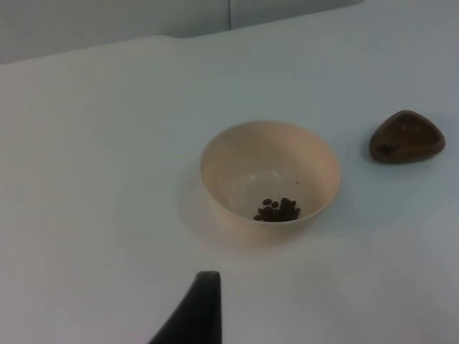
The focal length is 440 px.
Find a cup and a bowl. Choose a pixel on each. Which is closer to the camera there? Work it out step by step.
Cup: pixel (407, 137), depth ≈ 56.2 cm
Bowl: pixel (237, 165), depth ≈ 50.7 cm
Compare the depths: 50.7 < 56.2
Answer: bowl
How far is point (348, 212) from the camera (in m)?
0.495
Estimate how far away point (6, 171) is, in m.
0.529
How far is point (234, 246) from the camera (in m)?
0.462
